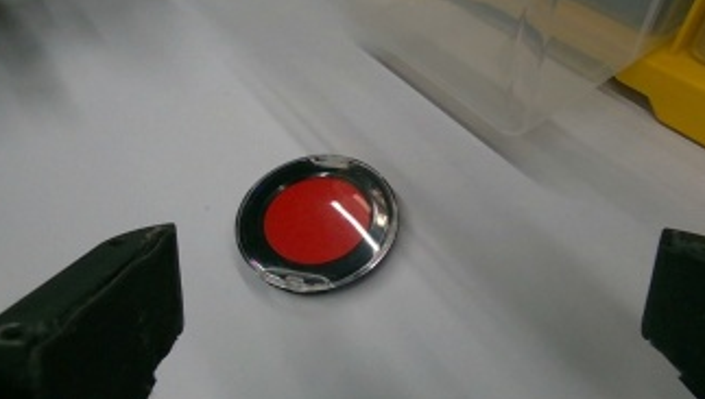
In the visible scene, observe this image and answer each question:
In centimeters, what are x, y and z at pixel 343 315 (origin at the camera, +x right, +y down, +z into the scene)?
(-0.3, 4.0, 16.5)

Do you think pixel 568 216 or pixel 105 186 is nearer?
pixel 568 216

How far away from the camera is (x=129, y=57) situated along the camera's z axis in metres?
0.276

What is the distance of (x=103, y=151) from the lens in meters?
0.229

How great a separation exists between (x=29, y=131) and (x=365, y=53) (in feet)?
0.581

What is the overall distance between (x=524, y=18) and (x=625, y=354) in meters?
0.110

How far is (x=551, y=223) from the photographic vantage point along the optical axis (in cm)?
18.0

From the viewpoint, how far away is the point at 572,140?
205mm

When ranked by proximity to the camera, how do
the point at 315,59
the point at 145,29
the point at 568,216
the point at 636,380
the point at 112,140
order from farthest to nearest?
the point at 145,29 > the point at 315,59 > the point at 112,140 > the point at 568,216 > the point at 636,380

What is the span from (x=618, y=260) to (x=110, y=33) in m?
0.302

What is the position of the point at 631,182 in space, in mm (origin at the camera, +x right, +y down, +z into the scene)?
(113, -7, 188)

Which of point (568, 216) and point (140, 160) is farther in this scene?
point (140, 160)

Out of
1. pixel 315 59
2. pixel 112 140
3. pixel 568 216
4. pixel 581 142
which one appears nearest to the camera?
pixel 568 216

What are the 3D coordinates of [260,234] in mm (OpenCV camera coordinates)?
(-34, 13, 180)

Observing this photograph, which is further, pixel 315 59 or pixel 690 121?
pixel 315 59

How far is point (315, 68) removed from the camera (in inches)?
9.94

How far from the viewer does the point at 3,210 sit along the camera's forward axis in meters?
0.212

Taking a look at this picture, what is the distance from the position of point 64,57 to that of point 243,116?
0.436ft

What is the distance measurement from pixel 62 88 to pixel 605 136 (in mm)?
279

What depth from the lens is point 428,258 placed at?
176 millimetres

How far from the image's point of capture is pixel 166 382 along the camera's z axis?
0.513 feet

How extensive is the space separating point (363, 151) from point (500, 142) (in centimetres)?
6.1

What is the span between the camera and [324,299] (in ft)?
0.556
